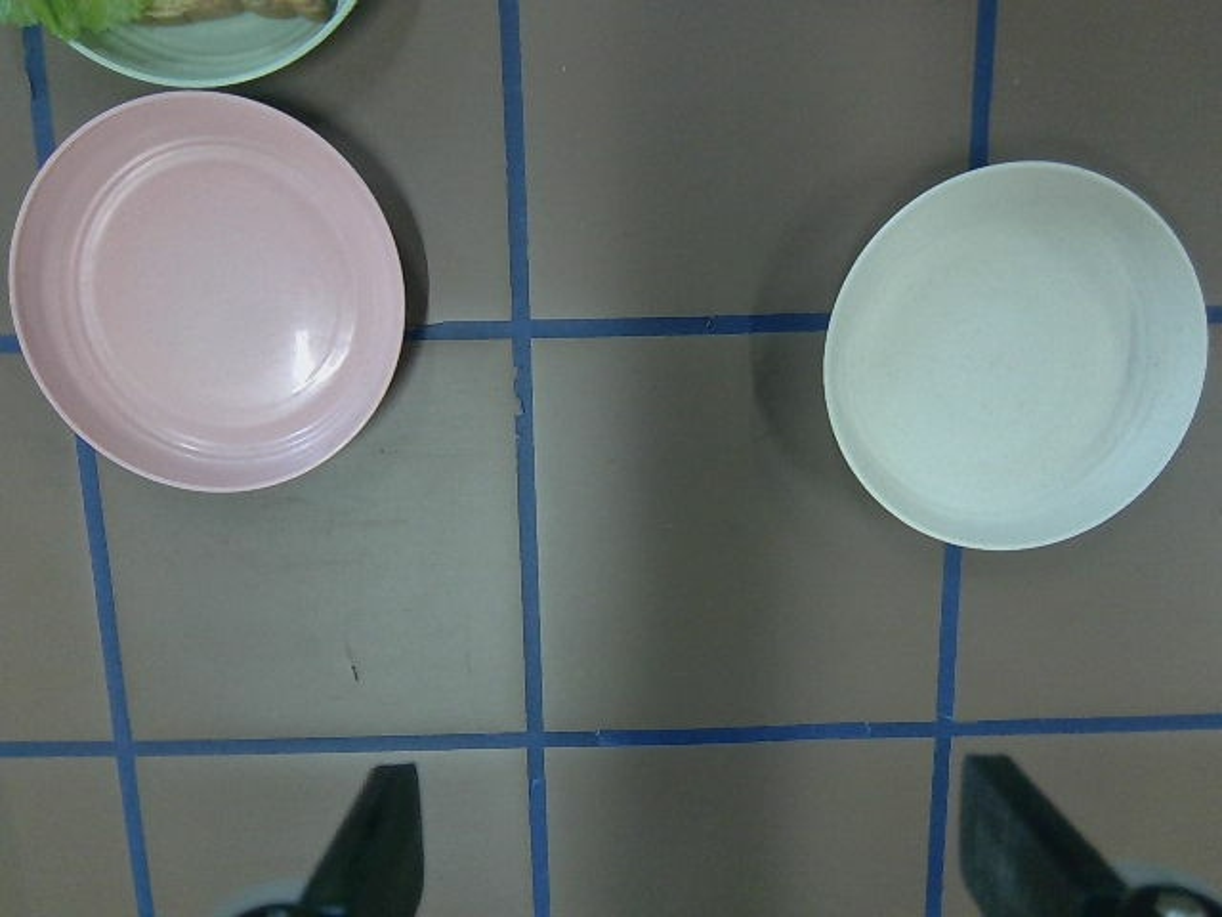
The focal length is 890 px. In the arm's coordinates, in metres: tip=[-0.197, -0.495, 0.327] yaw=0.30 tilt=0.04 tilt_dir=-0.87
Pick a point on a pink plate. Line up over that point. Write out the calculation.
Pink plate: at (205, 277)
Going straight down, the gripper lands at: (633, 476)
Offset right in the image ≈ -0.225 m
Offset up in the image ≈ 0.114 m
Image right, in the arm's axes = (cos(yaw), sin(yaw)) = (cos(0.30), sin(0.30)) = (0.955, 0.296)
Image up, in the arm's axes = (-sin(yaw), cos(yaw)) = (-0.296, 0.955)
Move = offset right * image right + offset up * image up = -0.225 * (0.955, 0.296) + 0.114 * (-0.296, 0.955) = (-0.249, 0.042) m
New position = tip + move = (-0.197, -0.495) + (-0.249, 0.042) = (-0.446, -0.453) m
Distance to move = sqrt((-0.249)^2 + 0.042^2) = 0.253 m
Lined up before moving (within 0.02 m)? 0.253 >= 0.02, so no
